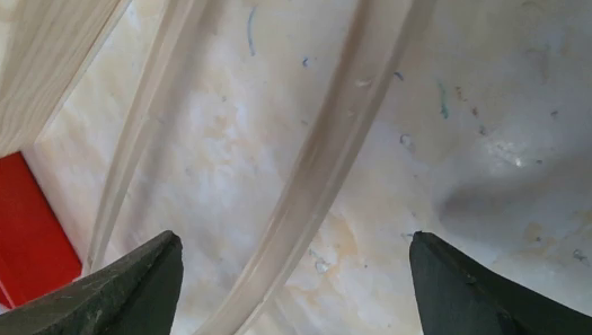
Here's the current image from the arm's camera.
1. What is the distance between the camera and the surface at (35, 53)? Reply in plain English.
The camera is separated from the surface at (35, 53) by 24.7 cm.
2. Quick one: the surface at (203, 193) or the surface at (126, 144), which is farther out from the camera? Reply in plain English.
Between the surface at (126, 144) and the surface at (203, 193), the object deeper in the scene is the surface at (126, 144).
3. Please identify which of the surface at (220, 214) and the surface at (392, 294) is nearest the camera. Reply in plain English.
Between the surface at (392, 294) and the surface at (220, 214), the nearer to the camera turns out to be the surface at (392, 294).
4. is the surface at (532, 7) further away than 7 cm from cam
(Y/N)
Y
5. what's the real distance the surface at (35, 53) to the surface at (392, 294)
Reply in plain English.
The 3D distance between the surface at (35, 53) and the surface at (392, 294) comes to 20.8 cm.
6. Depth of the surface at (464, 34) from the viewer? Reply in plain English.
The surface at (464, 34) sits 12.1 cm from the camera.
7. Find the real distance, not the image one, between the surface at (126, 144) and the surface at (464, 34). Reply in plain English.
distance from the surface at (126, 144) to the surface at (464, 34) is roughly 24.3 cm
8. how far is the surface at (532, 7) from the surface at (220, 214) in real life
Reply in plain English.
Going straight from the surface at (220, 214) to the surface at (532, 7) covers 18.9 cm.
